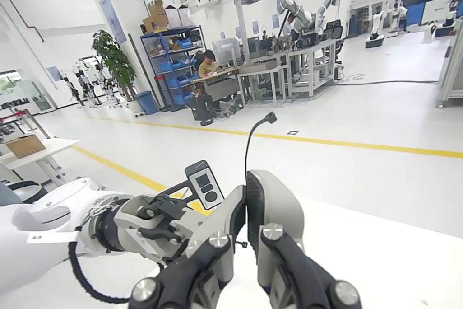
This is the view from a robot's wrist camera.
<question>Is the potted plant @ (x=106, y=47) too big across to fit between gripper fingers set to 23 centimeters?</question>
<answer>Yep.</answer>
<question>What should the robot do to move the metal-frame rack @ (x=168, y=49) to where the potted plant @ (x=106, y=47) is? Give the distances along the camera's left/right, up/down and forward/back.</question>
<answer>136.4 centimeters left; 0.6 centimeters up; 3.9 centimeters back.</answer>
